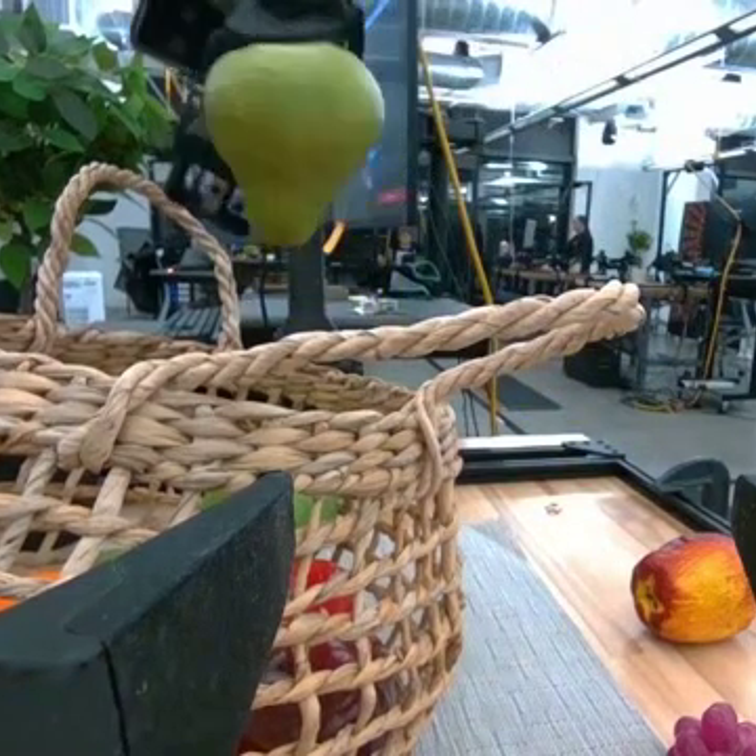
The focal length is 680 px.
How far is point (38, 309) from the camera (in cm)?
34.0
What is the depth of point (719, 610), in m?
0.462
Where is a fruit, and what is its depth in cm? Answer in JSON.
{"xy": [687, 580], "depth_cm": 46.3}
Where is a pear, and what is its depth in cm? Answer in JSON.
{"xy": [290, 93], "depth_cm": 30.8}
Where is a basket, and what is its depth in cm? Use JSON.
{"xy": [19, 442], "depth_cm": 18.6}
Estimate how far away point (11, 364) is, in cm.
20.1
